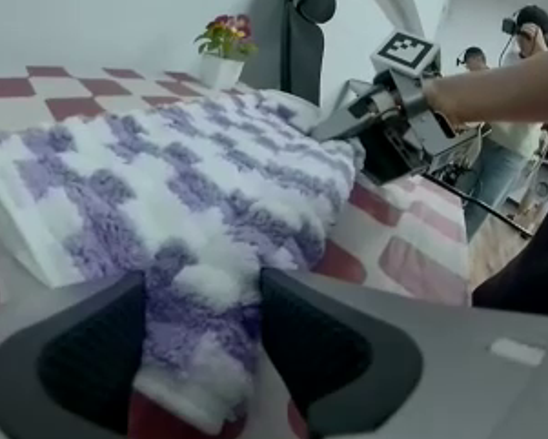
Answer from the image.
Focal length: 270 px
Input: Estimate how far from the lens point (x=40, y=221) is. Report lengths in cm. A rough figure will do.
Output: 9
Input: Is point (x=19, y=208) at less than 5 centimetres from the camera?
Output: no
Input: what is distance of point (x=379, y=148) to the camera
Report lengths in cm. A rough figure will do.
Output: 33
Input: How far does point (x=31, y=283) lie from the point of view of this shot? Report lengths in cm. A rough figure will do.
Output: 10
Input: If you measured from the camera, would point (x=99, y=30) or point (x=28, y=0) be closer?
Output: point (x=28, y=0)
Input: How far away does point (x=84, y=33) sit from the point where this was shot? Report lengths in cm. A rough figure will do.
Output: 34
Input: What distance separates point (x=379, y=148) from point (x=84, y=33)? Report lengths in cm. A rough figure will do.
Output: 53
